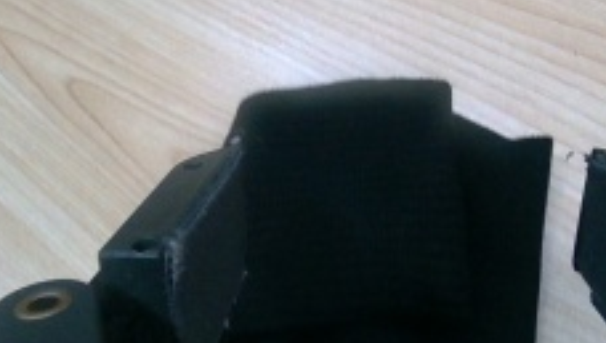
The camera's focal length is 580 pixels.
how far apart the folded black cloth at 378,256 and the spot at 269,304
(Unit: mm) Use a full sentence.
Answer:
The vector from the folded black cloth at 378,256 to the spot at 269,304 has a length of 30 mm.
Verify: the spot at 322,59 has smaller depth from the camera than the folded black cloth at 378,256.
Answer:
No
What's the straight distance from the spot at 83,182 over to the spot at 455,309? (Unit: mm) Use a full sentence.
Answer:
Measured in 3D, the distance from the spot at 83,182 to the spot at 455,309 is 129 mm.
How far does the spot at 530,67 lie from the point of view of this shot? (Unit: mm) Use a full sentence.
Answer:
The camera sees the spot at 530,67 at a depth of 194 mm.
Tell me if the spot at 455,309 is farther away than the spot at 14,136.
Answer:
No
